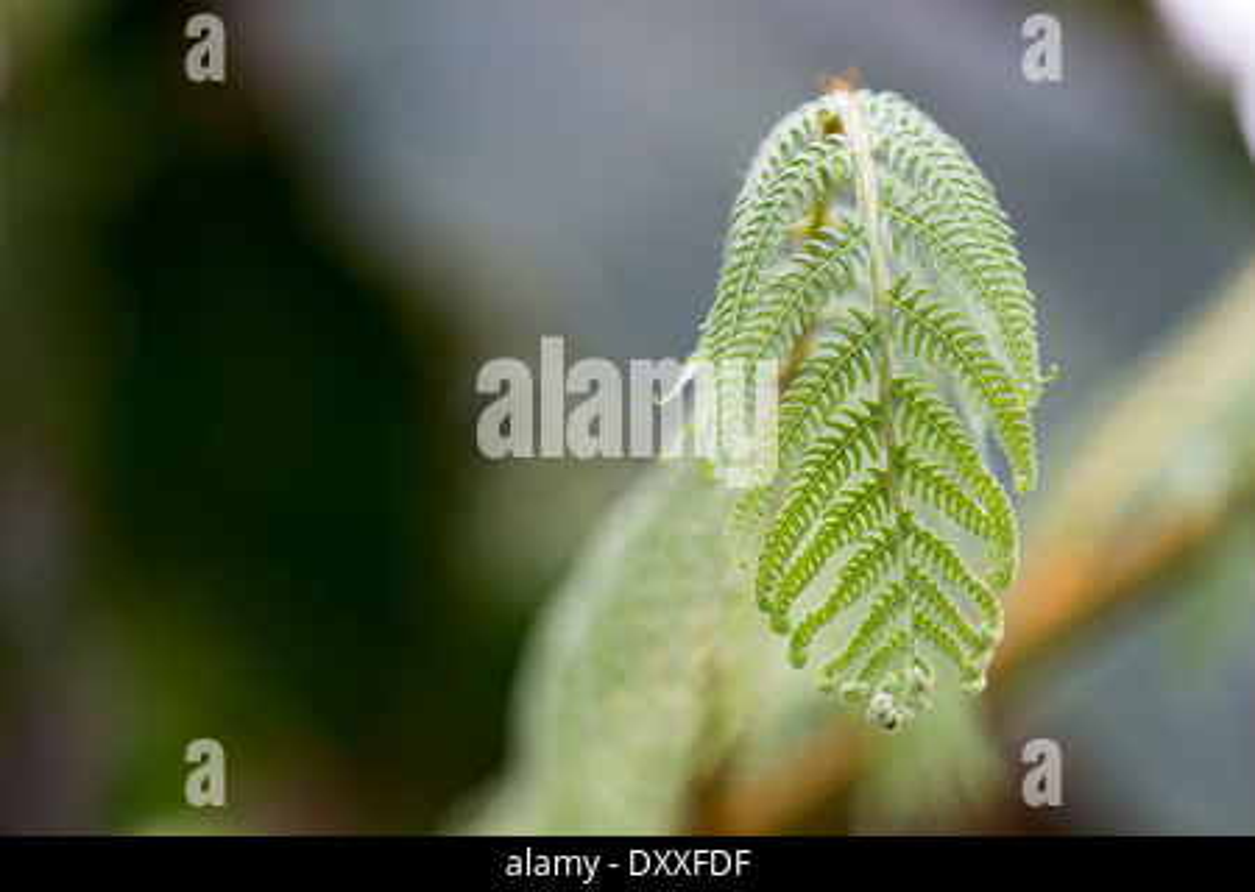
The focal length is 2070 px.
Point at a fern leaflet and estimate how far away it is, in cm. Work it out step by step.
Position in the image: (877, 397)
Edges: (860, 90), (899, 726)
Size in the image = √((899 - 860)² + (726 - 90)²) = 637 px
Physical size ≈ 9.0 cm
Distance = focal length · physical size / size in the image = 2070 · 9.0 / 637 = 29.2 cm
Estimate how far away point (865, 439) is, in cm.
29.0
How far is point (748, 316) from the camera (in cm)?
29.4
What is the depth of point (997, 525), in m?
0.286
